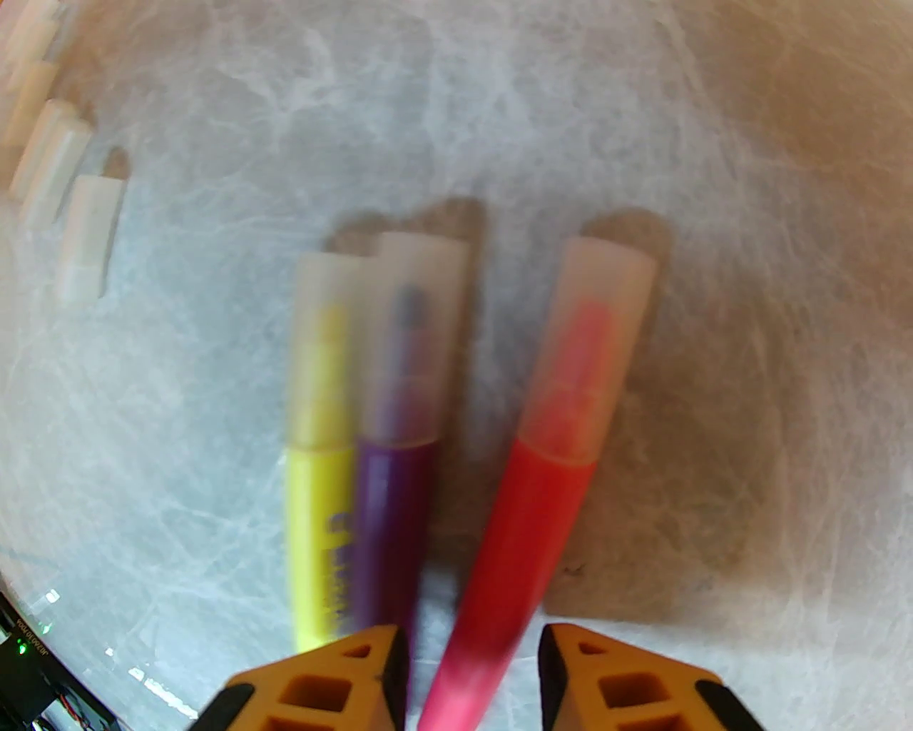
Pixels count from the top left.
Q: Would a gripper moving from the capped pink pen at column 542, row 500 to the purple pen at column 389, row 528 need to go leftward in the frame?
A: yes
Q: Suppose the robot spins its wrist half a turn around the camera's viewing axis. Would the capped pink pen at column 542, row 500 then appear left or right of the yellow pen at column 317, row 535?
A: left
